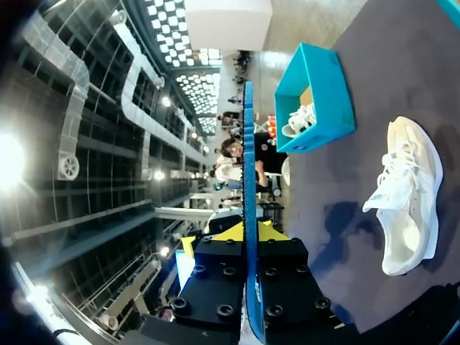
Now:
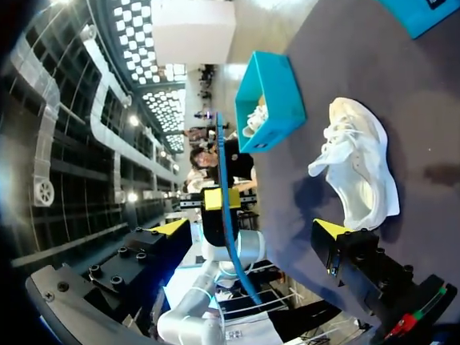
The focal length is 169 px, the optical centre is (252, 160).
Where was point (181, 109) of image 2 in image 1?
[215, 92]
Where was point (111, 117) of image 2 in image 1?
[143, 97]
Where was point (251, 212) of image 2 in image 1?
[277, 203]
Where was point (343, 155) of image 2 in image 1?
[403, 196]
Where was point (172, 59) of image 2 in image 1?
[206, 44]
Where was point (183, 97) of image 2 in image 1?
[218, 81]
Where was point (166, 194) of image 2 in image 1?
[194, 175]
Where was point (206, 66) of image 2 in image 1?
[241, 52]
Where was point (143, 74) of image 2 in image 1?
[177, 57]
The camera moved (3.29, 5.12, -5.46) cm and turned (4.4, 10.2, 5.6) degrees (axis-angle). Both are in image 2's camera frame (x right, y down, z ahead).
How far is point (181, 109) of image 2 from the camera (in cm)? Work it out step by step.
Same point in image 1: (215, 92)
Lens distortion: too large to triangulate
Depth ≈ 663.2 cm
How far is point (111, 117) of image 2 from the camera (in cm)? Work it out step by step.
Same point in image 1: (143, 97)
Lens distortion: too large to triangulate
Depth ≈ 435.0 cm
